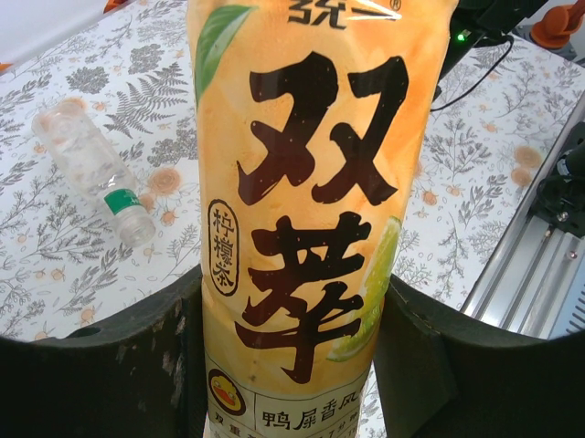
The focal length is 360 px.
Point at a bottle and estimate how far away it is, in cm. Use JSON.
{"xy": [79, 150], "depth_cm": 46.4}
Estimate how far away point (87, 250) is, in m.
0.414
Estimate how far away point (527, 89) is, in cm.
57.5
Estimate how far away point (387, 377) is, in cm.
10.8
